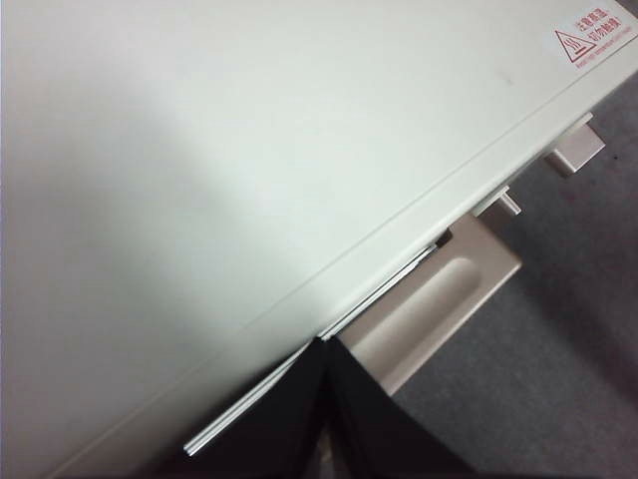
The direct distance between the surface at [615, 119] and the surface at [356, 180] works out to 493 millimeters.
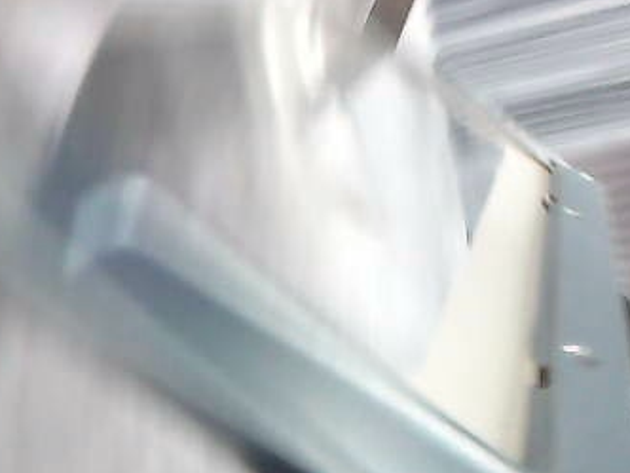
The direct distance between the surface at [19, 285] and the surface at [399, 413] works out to 164 millimeters.
